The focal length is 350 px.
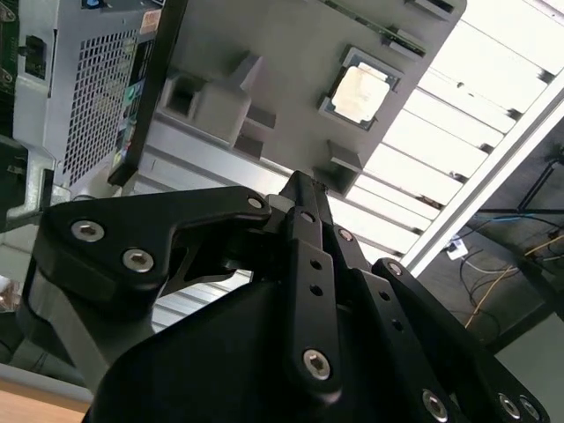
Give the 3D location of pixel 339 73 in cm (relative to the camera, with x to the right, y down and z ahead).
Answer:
(5.4, -12.5, 32.0)

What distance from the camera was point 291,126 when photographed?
0.352m

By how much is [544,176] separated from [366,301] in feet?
4.849

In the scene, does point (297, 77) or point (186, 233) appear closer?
point (186, 233)

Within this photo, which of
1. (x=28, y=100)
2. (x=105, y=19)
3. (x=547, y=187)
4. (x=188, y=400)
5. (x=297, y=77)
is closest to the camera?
(x=188, y=400)

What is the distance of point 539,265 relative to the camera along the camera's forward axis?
1470mm

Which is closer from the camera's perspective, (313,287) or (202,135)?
(313,287)

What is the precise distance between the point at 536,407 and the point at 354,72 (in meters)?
0.283

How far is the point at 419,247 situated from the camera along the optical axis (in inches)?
17.03

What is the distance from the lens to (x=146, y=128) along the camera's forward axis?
13.66 inches

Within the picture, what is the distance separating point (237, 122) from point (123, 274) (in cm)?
15.9

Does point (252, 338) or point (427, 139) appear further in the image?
point (427, 139)

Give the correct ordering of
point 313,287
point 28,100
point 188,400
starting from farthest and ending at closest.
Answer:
1. point 28,100
2. point 313,287
3. point 188,400

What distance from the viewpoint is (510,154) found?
0.364 metres

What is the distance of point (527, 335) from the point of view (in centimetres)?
166.3

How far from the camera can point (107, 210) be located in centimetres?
8.0

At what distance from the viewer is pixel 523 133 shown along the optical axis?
352 millimetres

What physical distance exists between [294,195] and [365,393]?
0.093 meters

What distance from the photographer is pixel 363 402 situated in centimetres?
6.7

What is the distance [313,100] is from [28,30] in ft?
0.757

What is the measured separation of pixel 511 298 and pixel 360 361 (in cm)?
188.8

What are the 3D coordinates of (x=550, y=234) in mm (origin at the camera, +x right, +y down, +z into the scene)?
(1090, 101, 1393)

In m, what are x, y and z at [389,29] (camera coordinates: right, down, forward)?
(0.094, -0.157, 0.301)
